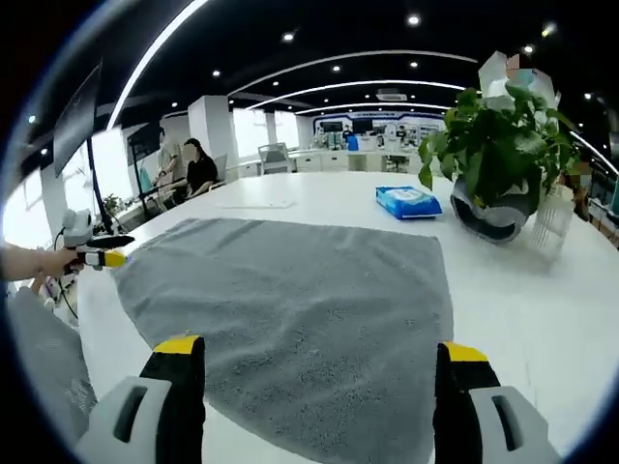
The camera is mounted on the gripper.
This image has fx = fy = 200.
The z-distance from the camera to the point at [147, 248] is 41.4 centimeters.
The distance from the camera to the blue flat packet at [407, 201] is 38.6 centimeters.
Of the point at [218, 263] and the point at [226, 102], the one farther from the camera is the point at [226, 102].
In this image, the depth of the point at [280, 77] is roughly 337.4 centimeters.
From the lens, the point at [162, 206] is about 173.7 centimeters away.
A string stretched from the point at [449, 157] to the point at [147, 248] would measure 74.8 centimeters.
The point at [449, 157] sits 30.6 centimeters from the camera.
The camera is separated from the point at [411, 221] by 37.7 centimeters.
